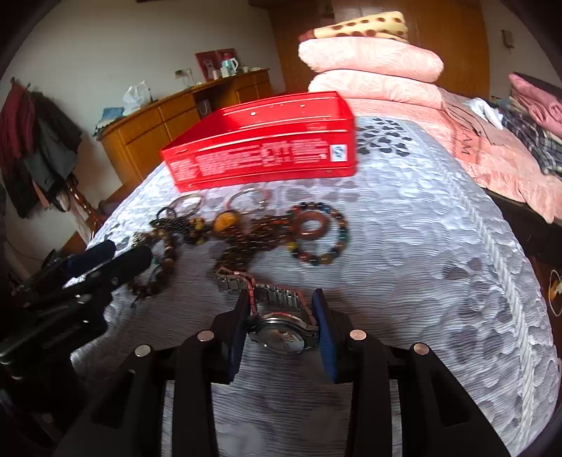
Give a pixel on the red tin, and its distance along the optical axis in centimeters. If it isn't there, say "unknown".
(260, 155), 22.7 centimeters
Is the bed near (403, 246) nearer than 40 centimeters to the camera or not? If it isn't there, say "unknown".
yes
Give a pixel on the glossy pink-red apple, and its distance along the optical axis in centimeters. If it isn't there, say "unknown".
unknown
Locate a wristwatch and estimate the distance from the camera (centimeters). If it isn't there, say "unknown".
(281, 334), 9.7 centimeters
